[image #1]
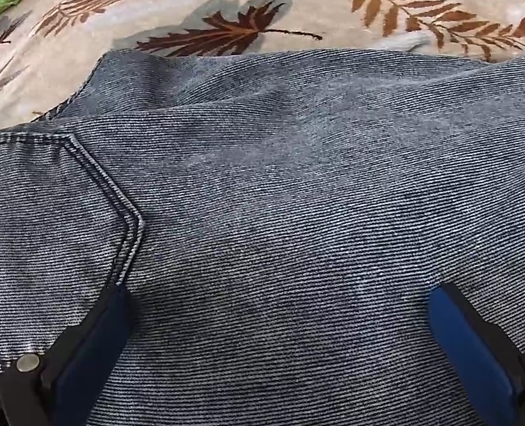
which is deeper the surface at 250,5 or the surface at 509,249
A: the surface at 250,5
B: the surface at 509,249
A
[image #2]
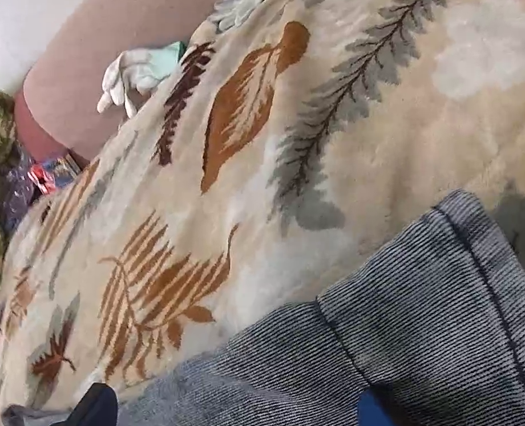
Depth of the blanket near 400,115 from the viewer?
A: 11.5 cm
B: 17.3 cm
B
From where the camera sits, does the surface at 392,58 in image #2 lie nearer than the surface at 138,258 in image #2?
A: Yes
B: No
A
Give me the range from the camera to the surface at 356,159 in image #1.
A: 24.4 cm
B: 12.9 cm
B
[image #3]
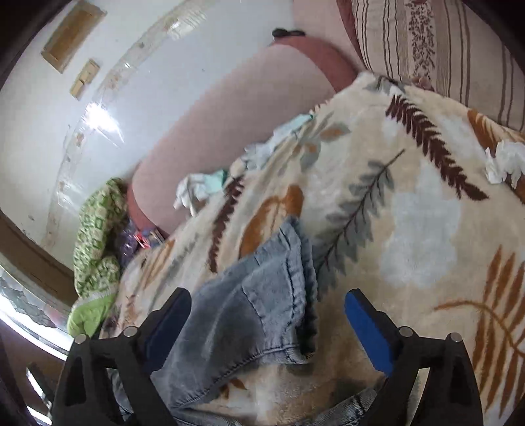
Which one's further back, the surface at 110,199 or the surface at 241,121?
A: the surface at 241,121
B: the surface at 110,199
B
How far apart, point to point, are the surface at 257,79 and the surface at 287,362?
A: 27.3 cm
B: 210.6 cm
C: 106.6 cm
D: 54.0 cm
D
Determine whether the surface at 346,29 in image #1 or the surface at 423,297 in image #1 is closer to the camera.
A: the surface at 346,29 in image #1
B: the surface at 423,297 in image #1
B
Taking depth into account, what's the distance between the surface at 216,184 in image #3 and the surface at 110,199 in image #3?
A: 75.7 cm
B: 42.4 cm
B
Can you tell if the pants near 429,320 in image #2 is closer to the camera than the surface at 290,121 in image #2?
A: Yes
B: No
A
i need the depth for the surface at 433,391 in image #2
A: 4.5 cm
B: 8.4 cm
B
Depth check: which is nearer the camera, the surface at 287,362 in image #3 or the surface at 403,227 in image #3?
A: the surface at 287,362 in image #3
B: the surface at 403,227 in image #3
A
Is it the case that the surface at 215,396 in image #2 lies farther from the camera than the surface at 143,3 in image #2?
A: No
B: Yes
A
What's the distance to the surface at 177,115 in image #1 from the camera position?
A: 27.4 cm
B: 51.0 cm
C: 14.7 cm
C
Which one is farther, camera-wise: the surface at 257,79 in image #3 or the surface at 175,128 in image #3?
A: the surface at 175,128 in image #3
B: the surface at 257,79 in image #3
A
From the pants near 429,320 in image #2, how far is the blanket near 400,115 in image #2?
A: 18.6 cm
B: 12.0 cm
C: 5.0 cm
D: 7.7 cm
B
